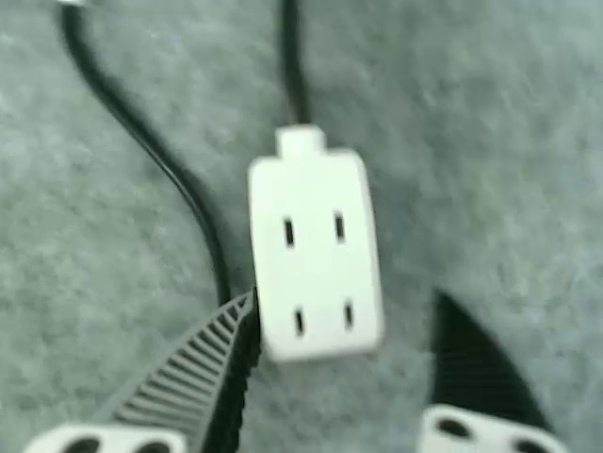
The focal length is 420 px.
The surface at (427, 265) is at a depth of 12.9 cm.
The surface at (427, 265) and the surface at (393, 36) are 6.5 cm apart.
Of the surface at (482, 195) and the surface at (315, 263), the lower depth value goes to the surface at (315, 263).
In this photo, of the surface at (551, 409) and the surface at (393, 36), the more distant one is the surface at (551, 409).
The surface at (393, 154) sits 11.9 cm from the camera.
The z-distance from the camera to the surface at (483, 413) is 7.6 cm.
